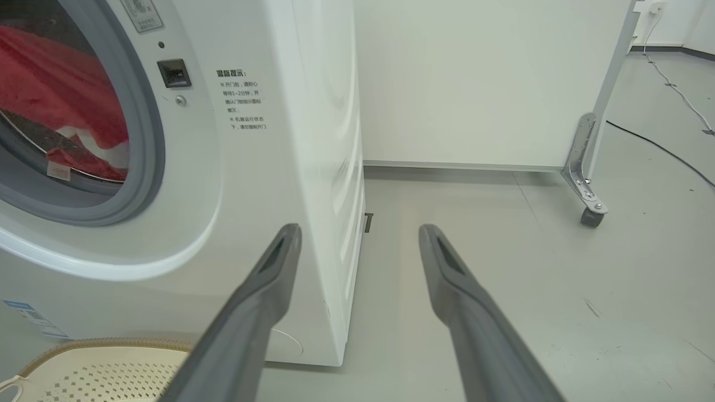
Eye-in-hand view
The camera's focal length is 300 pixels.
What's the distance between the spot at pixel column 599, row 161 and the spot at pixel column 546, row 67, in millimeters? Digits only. 549
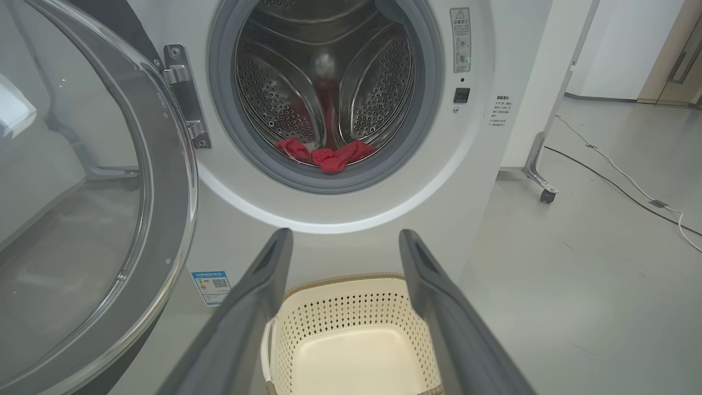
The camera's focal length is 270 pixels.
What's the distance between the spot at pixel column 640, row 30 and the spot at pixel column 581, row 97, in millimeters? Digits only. 665
